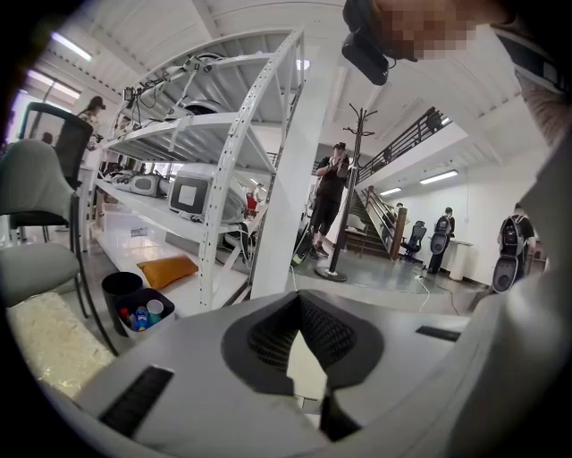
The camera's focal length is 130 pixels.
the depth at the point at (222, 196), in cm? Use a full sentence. From where the picture was taken, the point at (222, 196) is about 36.9 cm away.
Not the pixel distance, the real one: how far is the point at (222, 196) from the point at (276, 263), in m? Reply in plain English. Straight-line distance, the point at (222, 196) to the point at (276, 263): 0.550 m.
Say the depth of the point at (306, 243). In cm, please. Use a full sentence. From where the picture was taken, the point at (306, 243) is about 105.4 cm away.
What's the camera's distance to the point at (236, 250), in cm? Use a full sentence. In camera coordinates, the point at (236, 250) has a depth of 60.0 cm.
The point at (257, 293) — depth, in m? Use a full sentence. The camera sees the point at (257, 293) at a depth of 0.805 m.
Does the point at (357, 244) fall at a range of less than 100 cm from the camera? Nope.
